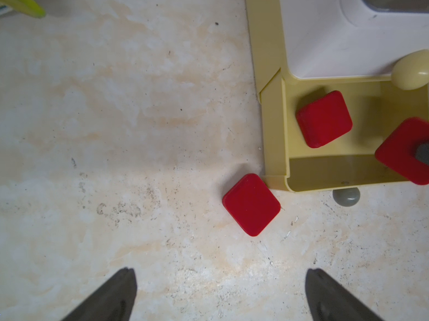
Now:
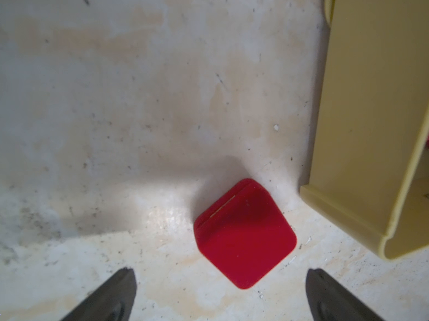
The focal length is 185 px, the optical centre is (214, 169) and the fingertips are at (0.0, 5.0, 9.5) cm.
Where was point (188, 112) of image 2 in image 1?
[217, 143]
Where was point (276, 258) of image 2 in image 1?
[270, 216]
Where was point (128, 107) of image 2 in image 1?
[193, 143]
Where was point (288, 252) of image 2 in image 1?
[277, 213]
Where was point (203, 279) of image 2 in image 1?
[229, 241]
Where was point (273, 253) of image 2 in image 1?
[267, 212]
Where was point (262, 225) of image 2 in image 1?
[257, 193]
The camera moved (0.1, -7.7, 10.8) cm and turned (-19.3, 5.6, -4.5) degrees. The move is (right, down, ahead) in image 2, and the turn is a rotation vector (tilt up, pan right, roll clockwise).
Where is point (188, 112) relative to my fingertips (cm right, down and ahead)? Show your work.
In image 1: (217, 143)
Lens distortion: small
Corrected for the turn = (217, 143) rotated by (19.3, -5.6, 4.5) degrees = (203, 73)
Disparity in y = 73 - 112 = -39 px
Pixels from centre = 73 - 169 = -96 px
Depth = (focal length * move down - pixels from centre * move ahead) / disparity = (185 * (-7.7) - (-96) * 10.8) / (-39) = (-1424.5 - (-1036.8)) / (-39) = -387.7 / (-39) = 9.9 cm
Right of the camera ~ -1.4 cm
Down from the camera ~ -2.8 cm
From the fingertips = (right, down, depth) - fingertips = (-1.4, -2.8, 9.9) - (0.0, 5.0, 9.5) = (-1.4, -7.8, 0.4) cm
Is that point where the fingertips would close? no
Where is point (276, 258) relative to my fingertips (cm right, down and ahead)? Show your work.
In image 1: (270, 216)
Lens distortion: small
Corrected for the turn = (270, 216) rotated by (19.3, -5.6, 4.5) degrees = (248, 156)
Disparity in y = 156 - 258 = -102 px
Pixels from centre = 156 - 169 = -13 px
Depth = (focal length * move down - pixels from centre * move ahead) / disparity = (185 * (-7.7) - (-13) * 10.8) / (-102) = (-1424.5 - (-140.4)) / (-102) = -1284.1 / (-102) = 12.6 cm
Right of the camera ~ 4.2 cm
Down from the camera ~ 5.6 cm
From the fingertips = (right, down, depth) - fingertips = (4.2, 5.6, 12.6) - (0.0, 5.0, 9.5) = (4.2, 0.6, 3.1) cm
Is that point where the fingertips would close? no
